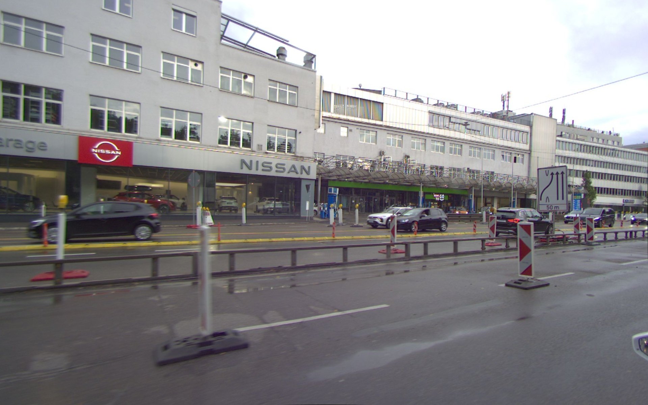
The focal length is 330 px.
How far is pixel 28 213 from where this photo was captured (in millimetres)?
20161

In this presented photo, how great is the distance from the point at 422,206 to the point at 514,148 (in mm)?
30825

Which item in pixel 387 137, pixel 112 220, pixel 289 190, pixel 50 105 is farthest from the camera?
pixel 289 190

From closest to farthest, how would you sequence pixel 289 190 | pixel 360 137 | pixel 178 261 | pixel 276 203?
1. pixel 178 261
2. pixel 276 203
3. pixel 360 137
4. pixel 289 190

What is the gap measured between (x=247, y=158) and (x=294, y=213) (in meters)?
6.51

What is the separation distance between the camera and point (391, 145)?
4948 cm

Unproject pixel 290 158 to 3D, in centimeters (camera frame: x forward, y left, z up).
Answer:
(3010, 329, 409)

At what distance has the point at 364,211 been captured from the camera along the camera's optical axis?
46.2 metres

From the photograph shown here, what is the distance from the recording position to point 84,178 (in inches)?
853

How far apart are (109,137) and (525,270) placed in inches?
971

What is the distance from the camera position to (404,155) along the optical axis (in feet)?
165

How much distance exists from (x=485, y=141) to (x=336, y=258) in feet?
191

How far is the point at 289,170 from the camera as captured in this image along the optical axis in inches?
1187

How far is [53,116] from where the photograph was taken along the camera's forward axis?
21725 mm

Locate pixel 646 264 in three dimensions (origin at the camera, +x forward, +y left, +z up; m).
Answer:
(9.38, -9.04, -1.61)

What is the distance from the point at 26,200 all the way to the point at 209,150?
37.4ft

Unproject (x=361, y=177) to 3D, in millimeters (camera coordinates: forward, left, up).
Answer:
(44284, -4631, 3488)

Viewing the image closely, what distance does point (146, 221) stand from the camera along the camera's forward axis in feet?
40.8

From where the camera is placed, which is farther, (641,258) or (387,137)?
(387,137)

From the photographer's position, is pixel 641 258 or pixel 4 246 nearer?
pixel 4 246

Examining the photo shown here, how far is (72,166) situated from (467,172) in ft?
162

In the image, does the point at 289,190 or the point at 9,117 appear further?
the point at 289,190

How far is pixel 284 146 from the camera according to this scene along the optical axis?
30060mm
